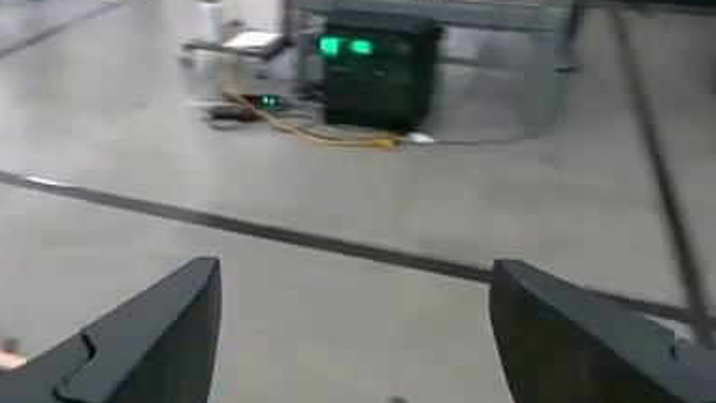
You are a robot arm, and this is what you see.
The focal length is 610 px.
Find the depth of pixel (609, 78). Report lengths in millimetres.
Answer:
3649
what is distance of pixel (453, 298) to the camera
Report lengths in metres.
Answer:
1.935
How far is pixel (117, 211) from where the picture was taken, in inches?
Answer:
87.3
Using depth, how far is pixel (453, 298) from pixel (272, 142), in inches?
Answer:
47.5
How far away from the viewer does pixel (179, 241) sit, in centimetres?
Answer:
208.8
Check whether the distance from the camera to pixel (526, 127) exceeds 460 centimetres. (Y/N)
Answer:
N
